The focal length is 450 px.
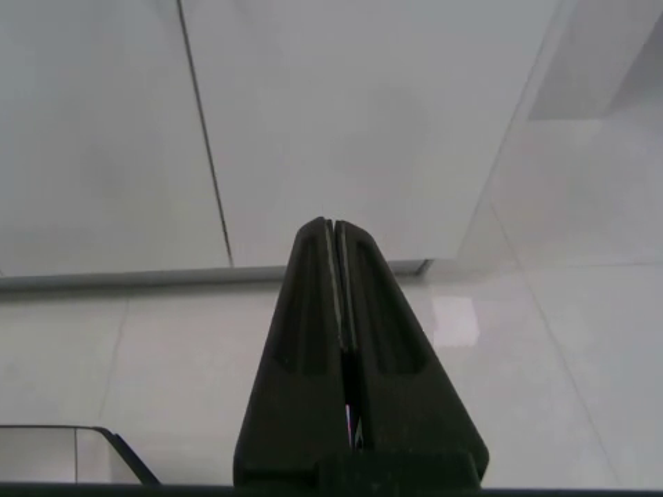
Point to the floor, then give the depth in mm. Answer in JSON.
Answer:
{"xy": [453, 320], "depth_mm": 822}

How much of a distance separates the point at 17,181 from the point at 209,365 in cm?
40.0

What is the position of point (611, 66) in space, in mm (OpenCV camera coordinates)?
(681, -444, 1144)

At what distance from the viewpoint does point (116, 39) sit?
1.449 feet

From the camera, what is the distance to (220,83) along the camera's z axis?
49.5 centimetres

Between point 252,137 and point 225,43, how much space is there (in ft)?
0.402

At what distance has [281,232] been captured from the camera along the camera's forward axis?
70.3 centimetres

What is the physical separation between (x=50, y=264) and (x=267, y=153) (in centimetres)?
42.4

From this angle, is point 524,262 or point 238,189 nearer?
point 238,189

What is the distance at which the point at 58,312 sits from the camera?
793mm

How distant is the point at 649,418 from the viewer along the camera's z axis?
0.732 metres

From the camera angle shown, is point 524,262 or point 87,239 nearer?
point 87,239

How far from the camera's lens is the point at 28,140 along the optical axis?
518mm

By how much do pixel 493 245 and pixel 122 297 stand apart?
28.82 inches

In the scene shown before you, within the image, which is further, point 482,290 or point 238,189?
point 482,290

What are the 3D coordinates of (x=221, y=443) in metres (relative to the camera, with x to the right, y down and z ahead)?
(-0.168, 0.299, 0.675)

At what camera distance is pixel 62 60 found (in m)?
0.449

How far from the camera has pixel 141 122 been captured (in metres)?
0.521
